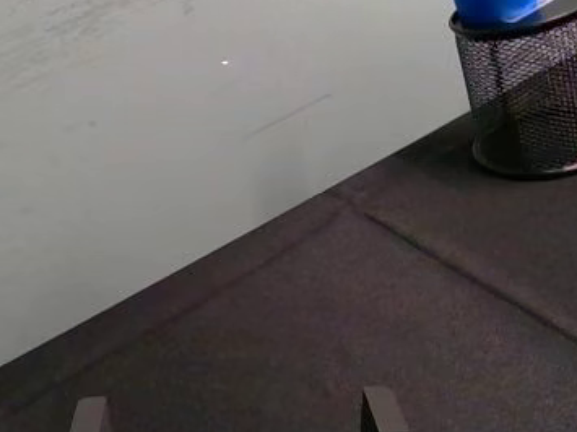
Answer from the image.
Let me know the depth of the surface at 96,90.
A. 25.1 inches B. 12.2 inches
A
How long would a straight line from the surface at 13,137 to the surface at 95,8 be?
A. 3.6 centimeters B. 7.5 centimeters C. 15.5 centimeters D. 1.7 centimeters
C
